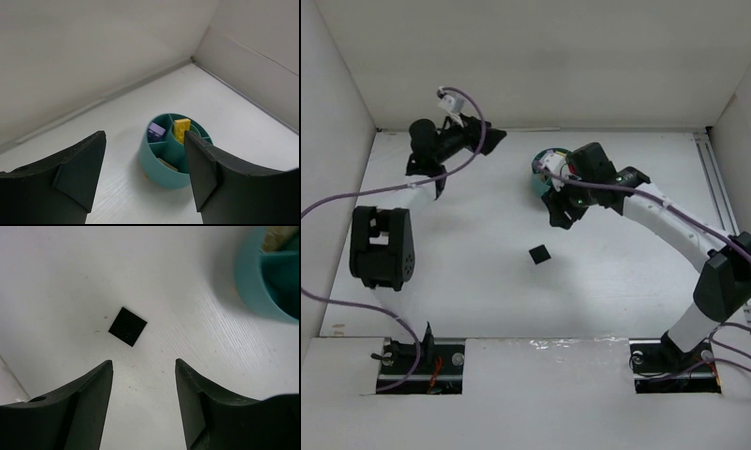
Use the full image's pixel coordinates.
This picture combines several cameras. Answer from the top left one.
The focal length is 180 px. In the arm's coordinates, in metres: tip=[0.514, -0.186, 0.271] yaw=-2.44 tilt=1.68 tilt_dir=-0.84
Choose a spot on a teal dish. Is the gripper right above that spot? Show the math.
Teal dish: at (163, 169)
Where the gripper would land: (110, 223)
Offset right in the picture ~ 0.075 m
Offset up in the picture ~ 0.070 m
Picture right, in the arm's axes = (cos(yaw), sin(yaw)) = (cos(-2.44), sin(-2.44)) = (-0.764, -0.645)
Picture up, in the arm's axes = (-sin(yaw), cos(yaw)) = (0.645, -0.764)
Move = offset right * picture right + offset up * picture up = 0.075 * (-0.764, -0.645) + 0.070 * (0.645, -0.764) = (-0.012, -0.102) m
New position = tip + move = (0.514, -0.186) + (-0.012, -0.102) = (0.502, -0.288) m
Distance to move = sqrt((-0.012)**2 + (-0.102)**2) = 0.103 m
Lined up (within 0.02 m)? 0.103 >= 0.02, so no
